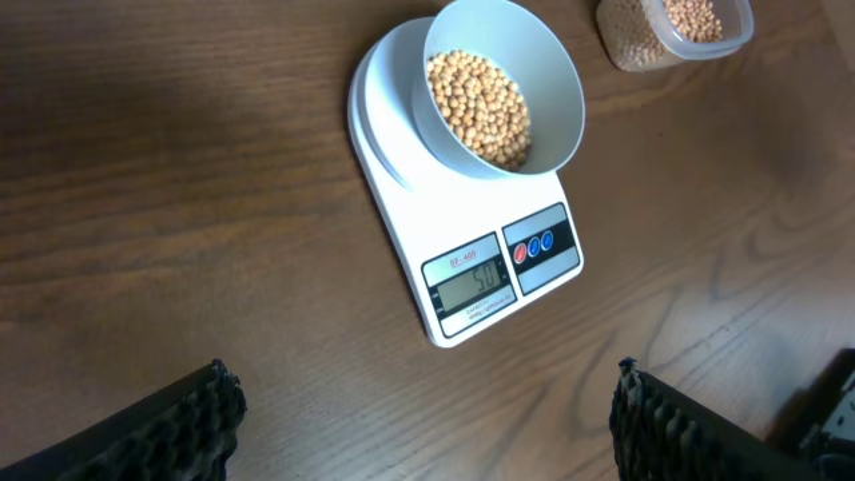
Is the bowl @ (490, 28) higher or lower than the gripper's aim point in the wrist camera, and by what distance? In cm, please. Tell me briefly.
Approximately 7.2 cm up.
Can you confirm the jaws are lined up with the scale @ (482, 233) to within 4.8 cm?
Nope.
Whether the bowl is to the gripper's right.
Yep.
The display left of the gripper?
Nope.
Distance from the jaw tips to the bowl along the approach axis? In cm, please. Tell me briefly.
Close to 26.1 cm.
How far is the scale from where the picture was taken? In cm, please. Answer in a sentence.
The camera is 31.6 cm from the scale.
How far is the display from where the picture was taken? In cm, please. Tell me briefly.
31.2 cm.
